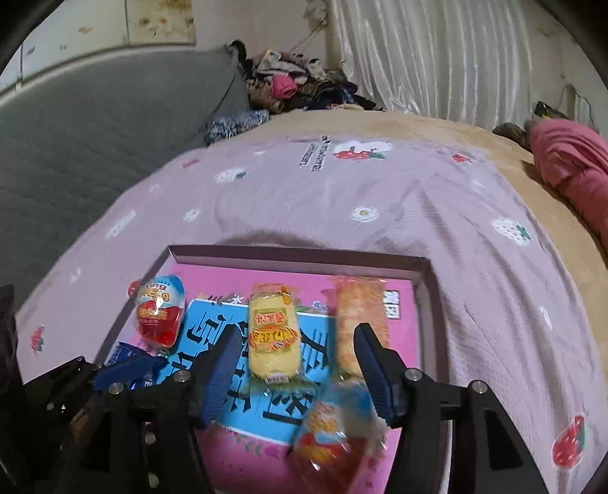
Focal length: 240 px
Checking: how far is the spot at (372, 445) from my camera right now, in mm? 84 mm
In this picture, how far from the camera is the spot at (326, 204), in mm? 331 mm
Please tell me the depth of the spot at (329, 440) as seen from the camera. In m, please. 0.088 m
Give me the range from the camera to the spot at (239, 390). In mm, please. 156 mm
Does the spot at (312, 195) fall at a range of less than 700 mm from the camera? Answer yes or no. Yes
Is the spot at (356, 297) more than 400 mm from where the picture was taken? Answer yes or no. No
